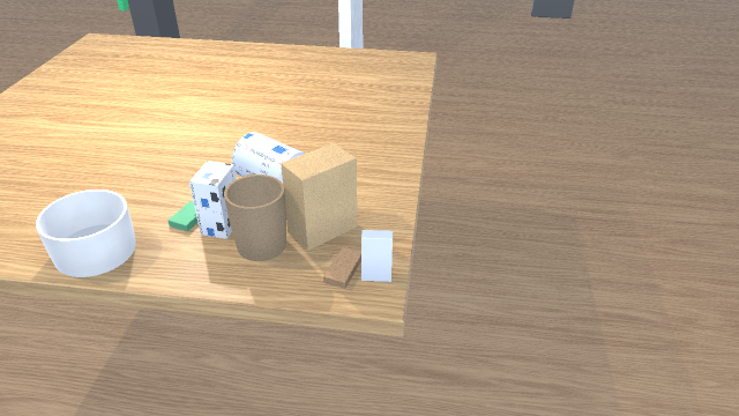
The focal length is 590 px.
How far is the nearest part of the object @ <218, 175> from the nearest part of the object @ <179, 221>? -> 12 mm
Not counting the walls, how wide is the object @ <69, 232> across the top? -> 104 mm
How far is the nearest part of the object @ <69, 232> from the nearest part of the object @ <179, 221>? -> 48 mm
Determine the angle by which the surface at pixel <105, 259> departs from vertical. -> 4 deg
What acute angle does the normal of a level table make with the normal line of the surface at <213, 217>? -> 90 deg
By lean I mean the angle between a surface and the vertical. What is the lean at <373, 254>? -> 0 deg
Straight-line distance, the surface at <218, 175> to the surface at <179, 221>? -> 105 mm
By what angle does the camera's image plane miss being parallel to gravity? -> 37 deg
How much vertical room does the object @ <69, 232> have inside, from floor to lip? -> 57 mm
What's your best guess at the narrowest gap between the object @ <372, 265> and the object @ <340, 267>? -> 9 mm
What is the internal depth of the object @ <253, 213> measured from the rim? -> 88 mm
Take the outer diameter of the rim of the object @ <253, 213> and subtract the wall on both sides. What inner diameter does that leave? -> 71 mm
